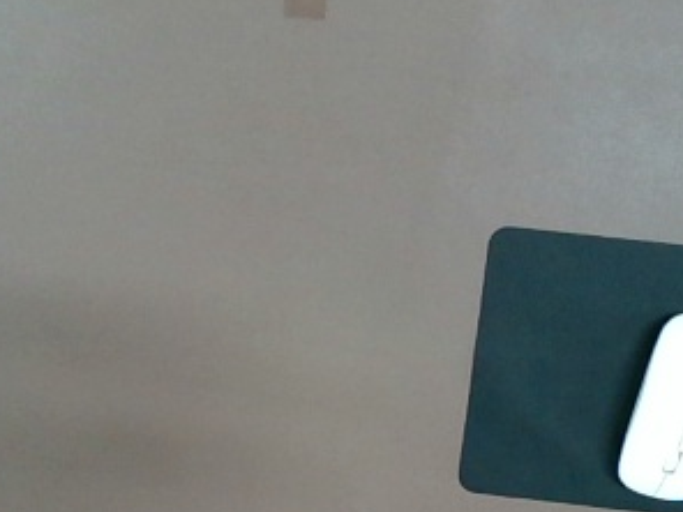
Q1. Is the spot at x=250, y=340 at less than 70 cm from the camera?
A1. Yes.

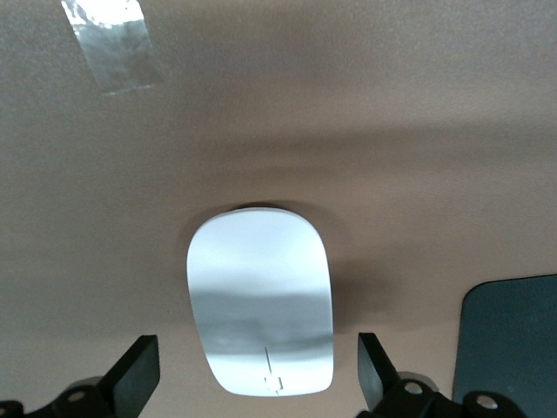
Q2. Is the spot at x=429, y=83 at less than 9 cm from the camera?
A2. No.

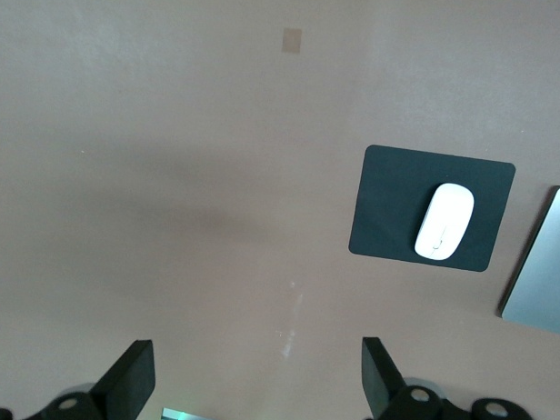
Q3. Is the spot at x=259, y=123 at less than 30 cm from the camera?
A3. No.

